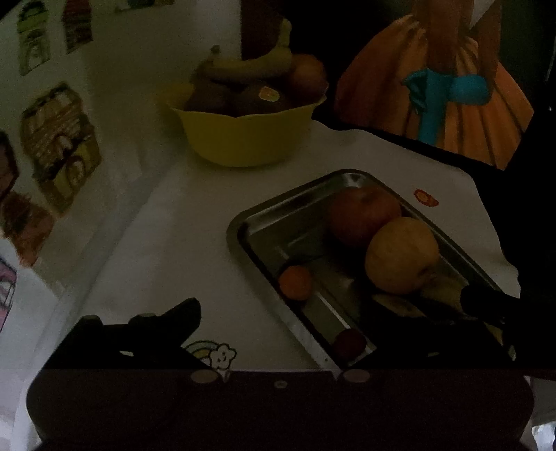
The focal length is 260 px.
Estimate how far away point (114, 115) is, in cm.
20.9
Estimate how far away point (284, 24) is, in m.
0.20
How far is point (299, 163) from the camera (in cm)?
35.1
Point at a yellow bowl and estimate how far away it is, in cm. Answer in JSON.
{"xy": [253, 139], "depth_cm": 27.6}
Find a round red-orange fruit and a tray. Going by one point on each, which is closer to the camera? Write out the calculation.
Round red-orange fruit: at (296, 281), depth ≈ 21.0 cm
Tray: at (282, 232), depth ≈ 27.0 cm
Compare the depths: 21.0 < 27.0
Closer: round red-orange fruit
